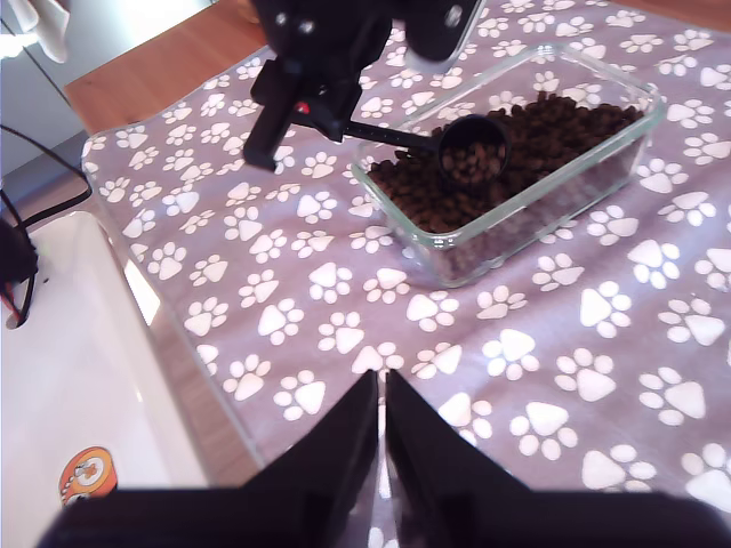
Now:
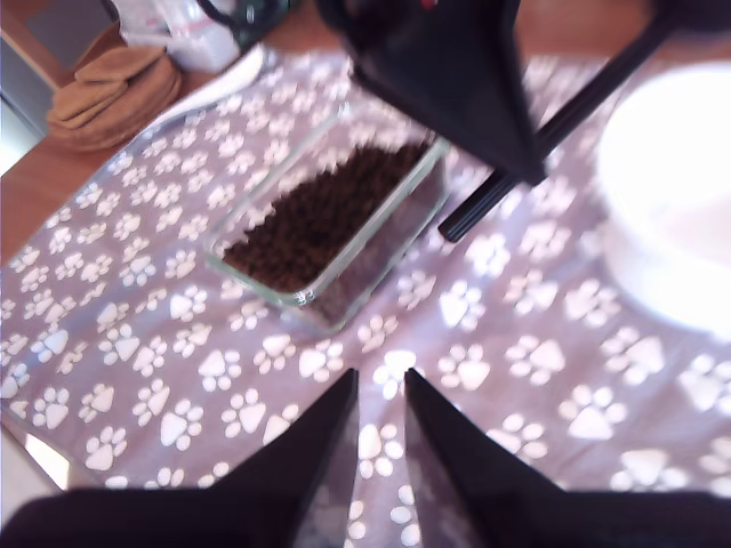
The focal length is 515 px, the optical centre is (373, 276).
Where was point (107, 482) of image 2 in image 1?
[199, 347]
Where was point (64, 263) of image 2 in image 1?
[211, 128]
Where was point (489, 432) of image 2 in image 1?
[591, 452]
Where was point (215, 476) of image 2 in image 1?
[298, 381]
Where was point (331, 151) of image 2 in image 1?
[507, 93]
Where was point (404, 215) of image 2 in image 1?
[572, 188]
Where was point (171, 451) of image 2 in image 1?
[264, 342]
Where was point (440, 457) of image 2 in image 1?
on the gripper
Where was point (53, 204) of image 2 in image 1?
[215, 68]
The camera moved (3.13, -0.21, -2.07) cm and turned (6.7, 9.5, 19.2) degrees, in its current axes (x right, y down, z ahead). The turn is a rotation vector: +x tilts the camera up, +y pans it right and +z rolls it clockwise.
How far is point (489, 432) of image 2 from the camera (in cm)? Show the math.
In image 1: (591, 452)
Lens distortion: small
With the camera's turn undone = (591, 452) rotated by (-6.7, -9.5, -19.2) degrees = (557, 440)
Shift in x = 557 - 489 = 68 px
Pixels from centre = 557 - 373 = 184 px
Depth = (focal length × move right - pixels from centre × move ahead) / shift = (515 × 3.13 - 184 × (-2.07)) / 68 = (1611.95 - (-380.88)) / 68 = 1992.83 / 68 = 29.3 cm
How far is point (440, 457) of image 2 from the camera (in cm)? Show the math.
In image 1: it moves with the camera, so can't triangulate
Depth by eye ≈ 8.8 cm
